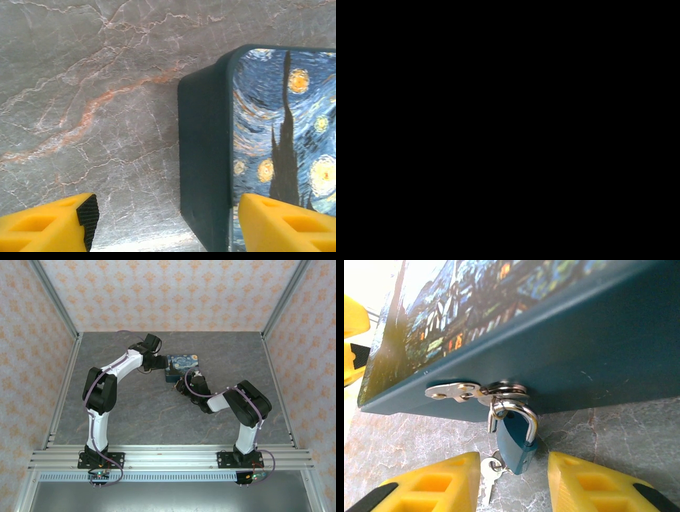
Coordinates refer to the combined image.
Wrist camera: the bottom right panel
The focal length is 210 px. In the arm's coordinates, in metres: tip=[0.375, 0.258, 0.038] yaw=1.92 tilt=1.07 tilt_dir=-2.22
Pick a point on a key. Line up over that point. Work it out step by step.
Key: at (486, 480)
Spot straight below the gripper: (519, 461)
Offset right in the image ≈ -0.046 m
Offset up in the image ≈ -0.011 m
Image right, in the arm's axes = (cos(yaw), sin(yaw)) = (cos(1.92), sin(1.92)) = (-0.342, 0.940)
Image up, in the arm's axes = (-sin(yaw), cos(yaw)) = (-0.940, -0.342)
Move = offset right · image right + offset up · image up = -0.046 · (-0.342, 0.940) + (-0.011) · (-0.940, -0.342) = (0.026, -0.039) m
Target = tip + move = (0.375, 0.258) + (0.026, -0.039) = (0.401, 0.219) m
Distance to move = √(0.026² + (-0.039)²) = 0.047 m
Lined up before the move (within 0.02 m)? 0.047 ≥ 0.02, so no
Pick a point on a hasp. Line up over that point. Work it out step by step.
Hasp: at (457, 389)
Spot straight below the gripper: (519, 461)
Offset right in the image ≈ 0.009 m (measured parallel to the ground, though from here the point appears left of the landing spot)
Offset up in the image ≈ 0.023 m
Image right, in the arm's axes = (cos(yaw), sin(yaw)) = (cos(1.92), sin(1.92)) = (-0.342, 0.940)
Image up, in the arm's axes = (-sin(yaw), cos(yaw)) = (-0.940, -0.342)
Move = offset right · image right + offset up · image up = 0.009 · (-0.342, 0.940) + 0.023 · (-0.940, -0.342) = (-0.025, 0.001) m
Target = tip + move = (0.375, 0.258) + (-0.025, 0.001) = (0.350, 0.259) m
Distance to move = √((-0.025)² + 0.001²) = 0.025 m
Lined up before the move (within 0.02 m)? 0.025 ≥ 0.02, so no
